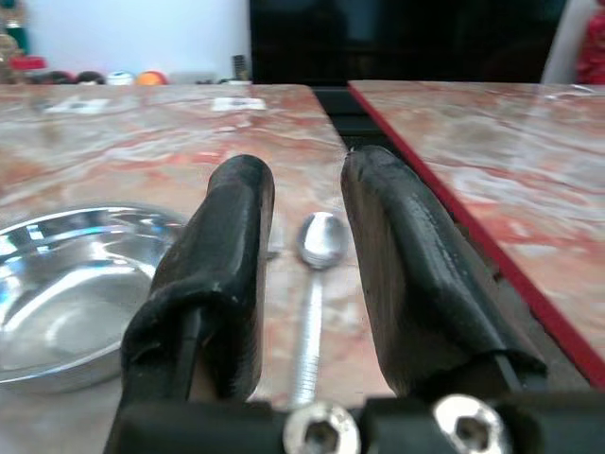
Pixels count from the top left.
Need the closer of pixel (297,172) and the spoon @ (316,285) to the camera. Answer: the spoon @ (316,285)
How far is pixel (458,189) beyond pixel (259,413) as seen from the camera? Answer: 37.3 centimetres
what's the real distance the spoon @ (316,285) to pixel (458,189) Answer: 23.8 centimetres
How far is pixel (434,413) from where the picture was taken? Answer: 5.8 centimetres
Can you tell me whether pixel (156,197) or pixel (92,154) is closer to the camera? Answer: pixel (156,197)
